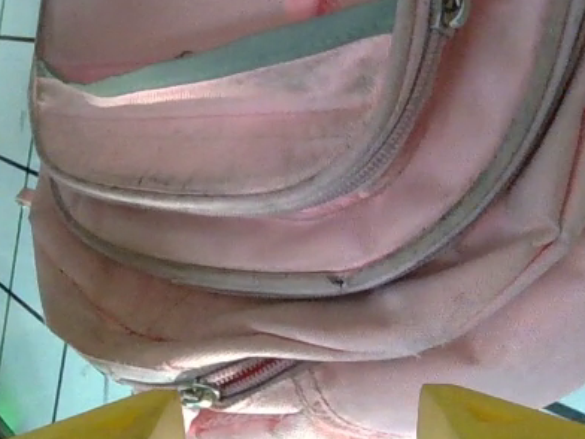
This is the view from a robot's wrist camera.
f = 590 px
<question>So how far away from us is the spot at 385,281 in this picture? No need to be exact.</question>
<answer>16 centimetres.</answer>
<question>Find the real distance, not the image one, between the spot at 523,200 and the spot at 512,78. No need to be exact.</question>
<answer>3 centimetres.</answer>
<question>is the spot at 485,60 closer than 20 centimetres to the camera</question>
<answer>Yep.</answer>
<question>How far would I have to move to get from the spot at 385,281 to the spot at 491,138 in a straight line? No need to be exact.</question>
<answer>5 centimetres.</answer>
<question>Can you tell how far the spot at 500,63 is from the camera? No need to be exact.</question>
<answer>14 centimetres.</answer>
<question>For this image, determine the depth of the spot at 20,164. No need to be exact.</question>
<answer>46 centimetres.</answer>
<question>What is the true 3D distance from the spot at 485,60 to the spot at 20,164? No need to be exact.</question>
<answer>42 centimetres.</answer>
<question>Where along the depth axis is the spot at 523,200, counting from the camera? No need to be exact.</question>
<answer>15 centimetres.</answer>
